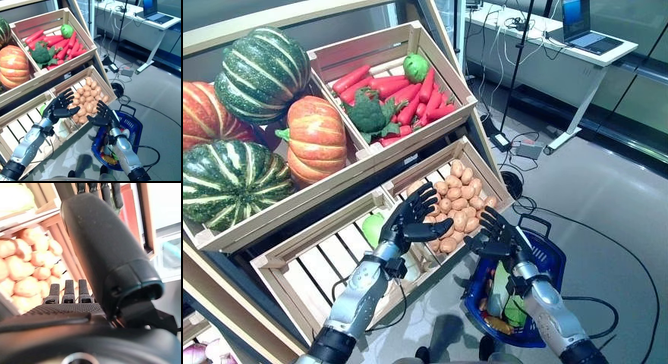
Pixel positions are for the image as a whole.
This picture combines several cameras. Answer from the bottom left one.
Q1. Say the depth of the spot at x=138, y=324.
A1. 5.7 cm

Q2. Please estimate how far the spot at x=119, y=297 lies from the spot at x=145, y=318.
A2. 1.7 cm

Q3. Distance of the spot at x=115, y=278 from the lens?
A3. 5.6 cm

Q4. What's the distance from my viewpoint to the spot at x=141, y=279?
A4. 5.4 cm

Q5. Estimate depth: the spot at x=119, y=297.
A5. 5.5 cm

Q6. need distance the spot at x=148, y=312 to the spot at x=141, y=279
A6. 1.7 cm

